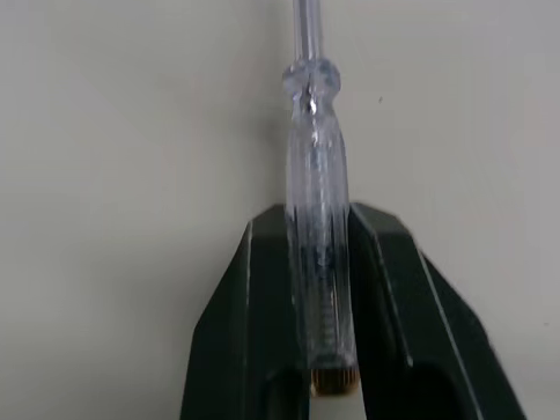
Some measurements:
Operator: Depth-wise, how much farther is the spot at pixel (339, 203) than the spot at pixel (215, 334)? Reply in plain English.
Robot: Measured from the camera, the spot at pixel (339, 203) sits behind the spot at pixel (215, 334) by 2.8 cm.
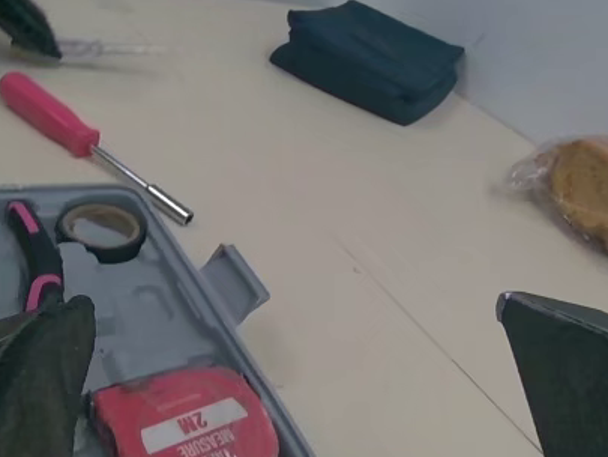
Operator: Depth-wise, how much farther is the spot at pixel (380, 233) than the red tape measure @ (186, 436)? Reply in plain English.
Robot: Measured from the camera, the spot at pixel (380, 233) sits behind the red tape measure @ (186, 436) by 20.8 cm.
